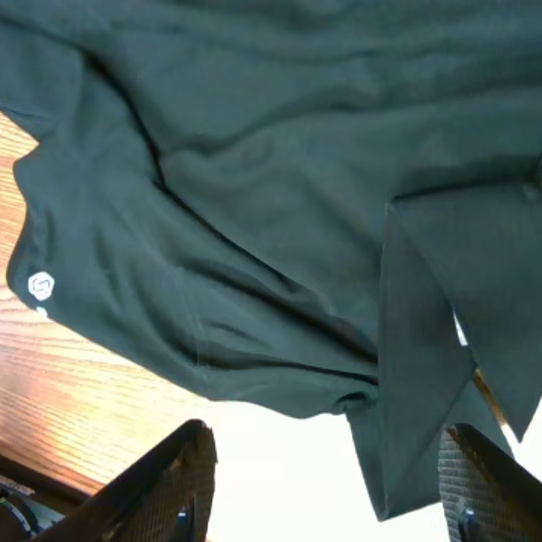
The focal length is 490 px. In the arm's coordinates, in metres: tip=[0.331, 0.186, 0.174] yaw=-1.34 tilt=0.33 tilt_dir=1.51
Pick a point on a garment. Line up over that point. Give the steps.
Garment: at (334, 178)
Going straight down, the gripper lands at: (433, 233)
Gap right in the picture: about -0.056 m
Gap up in the picture: about 0.022 m
Picture right, in the arm's axes = (cos(yaw), sin(yaw)) = (cos(-1.34), sin(-1.34)) = (0.229, -0.973)
Picture up, in the arm's axes = (-sin(yaw), cos(yaw)) = (0.973, 0.229)
Move = gap right * picture right + gap up * picture up = -0.056 * (0.229, -0.973) + 0.022 * (0.973, 0.229) = (0.009, 0.060) m
Goal = tip + move = (0.331, 0.186) + (0.009, 0.060) = (0.340, 0.246) m
Length of the move = sqrt(0.009^2 + 0.060^2) = 0.061 m
Lined up before the move (within 0.02 m)? 0.061 >= 0.02, so no
